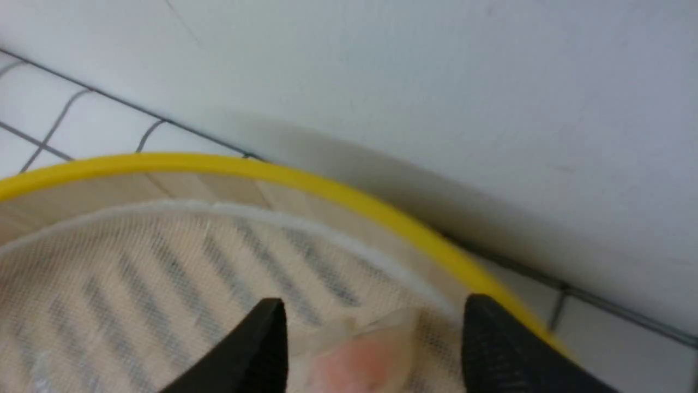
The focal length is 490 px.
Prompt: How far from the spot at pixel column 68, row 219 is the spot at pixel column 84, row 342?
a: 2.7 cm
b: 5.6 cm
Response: b

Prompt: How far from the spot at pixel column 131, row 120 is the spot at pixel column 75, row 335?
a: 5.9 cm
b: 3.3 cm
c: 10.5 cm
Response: c

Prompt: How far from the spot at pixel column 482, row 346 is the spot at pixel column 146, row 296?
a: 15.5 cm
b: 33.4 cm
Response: a

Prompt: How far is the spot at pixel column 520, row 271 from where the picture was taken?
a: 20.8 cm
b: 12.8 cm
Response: a

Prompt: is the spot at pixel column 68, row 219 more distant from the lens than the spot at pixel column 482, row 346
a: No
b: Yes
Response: b

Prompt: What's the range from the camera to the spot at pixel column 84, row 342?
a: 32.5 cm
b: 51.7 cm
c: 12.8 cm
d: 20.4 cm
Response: d

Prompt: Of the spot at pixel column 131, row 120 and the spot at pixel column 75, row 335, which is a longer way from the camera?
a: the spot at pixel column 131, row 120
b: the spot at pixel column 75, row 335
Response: a

